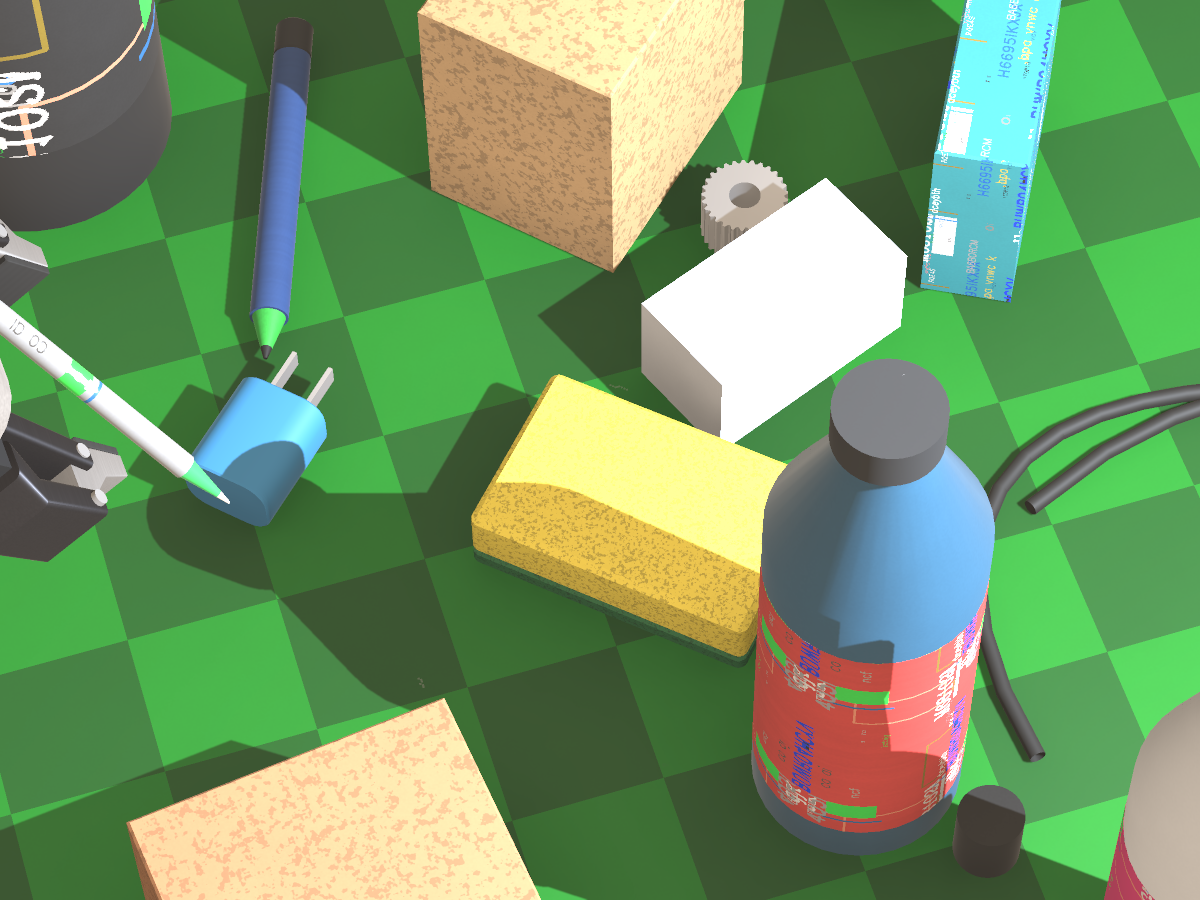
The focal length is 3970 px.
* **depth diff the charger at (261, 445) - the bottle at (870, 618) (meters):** 0.16
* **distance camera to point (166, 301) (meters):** 1.25
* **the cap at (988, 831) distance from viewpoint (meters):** 1.13
